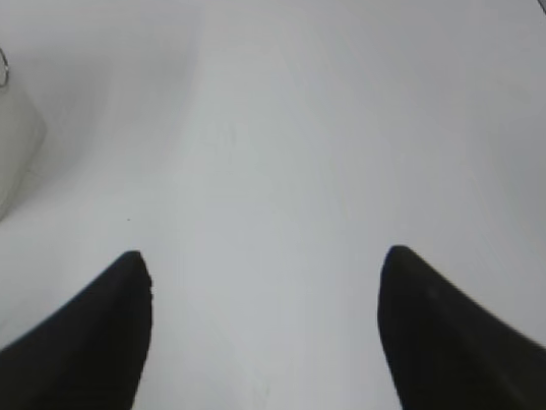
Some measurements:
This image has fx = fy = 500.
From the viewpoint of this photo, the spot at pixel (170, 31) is 49.7 centimetres away.
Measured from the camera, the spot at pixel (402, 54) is 46.5 centimetres away.
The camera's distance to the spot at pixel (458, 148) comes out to 40.4 centimetres.
